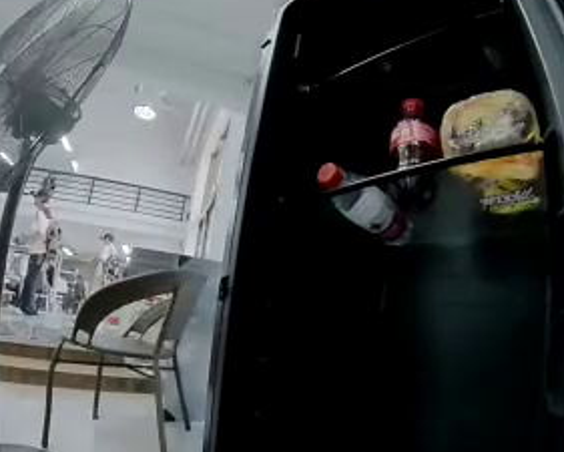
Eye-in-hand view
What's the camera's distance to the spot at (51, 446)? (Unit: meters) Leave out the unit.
0.720
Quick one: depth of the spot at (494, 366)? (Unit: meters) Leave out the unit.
0.363
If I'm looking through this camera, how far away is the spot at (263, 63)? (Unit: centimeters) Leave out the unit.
49.5
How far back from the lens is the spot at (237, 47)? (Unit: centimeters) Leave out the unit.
301.7
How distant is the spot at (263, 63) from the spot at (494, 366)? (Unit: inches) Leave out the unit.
23.5
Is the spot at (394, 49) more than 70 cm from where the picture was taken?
No
